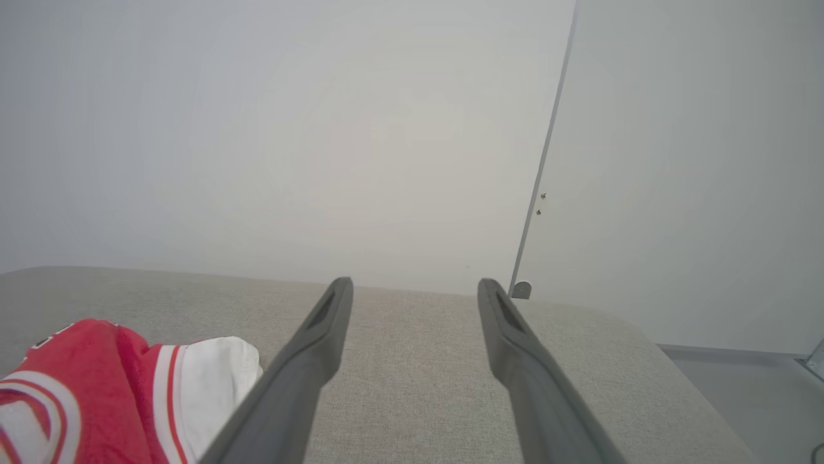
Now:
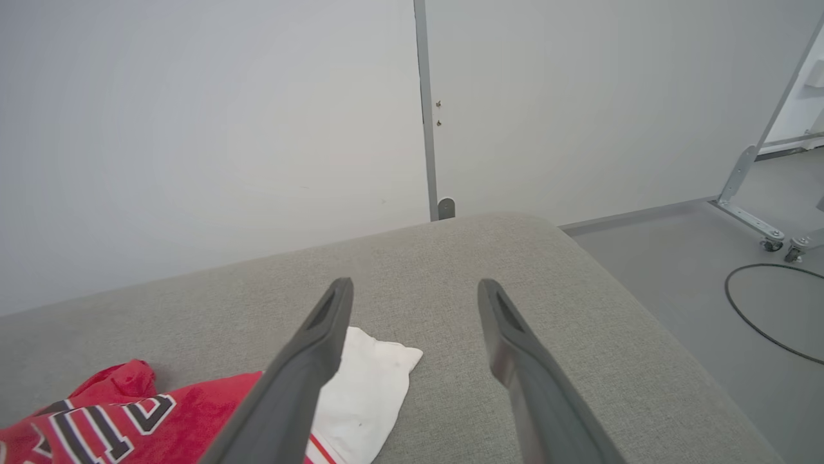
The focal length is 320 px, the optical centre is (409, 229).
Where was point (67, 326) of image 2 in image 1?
[178, 298]
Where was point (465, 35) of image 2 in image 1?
[584, 142]
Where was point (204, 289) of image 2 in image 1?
[306, 301]
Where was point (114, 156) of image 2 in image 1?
[261, 168]
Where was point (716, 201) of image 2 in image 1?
[804, 361]
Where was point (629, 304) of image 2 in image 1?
[736, 440]
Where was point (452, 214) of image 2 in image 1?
[526, 296]
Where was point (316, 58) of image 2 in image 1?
[453, 132]
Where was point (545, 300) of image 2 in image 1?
[648, 411]
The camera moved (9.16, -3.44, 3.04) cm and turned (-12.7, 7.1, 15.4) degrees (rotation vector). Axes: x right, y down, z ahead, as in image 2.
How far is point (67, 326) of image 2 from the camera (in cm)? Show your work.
Match in image 1: (178, 298)
Lens distortion: too large to triangulate
Depth ≈ 39.9 cm
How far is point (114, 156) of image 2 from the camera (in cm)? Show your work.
Match in image 1: (261, 168)
Lens distortion: too large to triangulate
Depth ≈ 51.1 cm
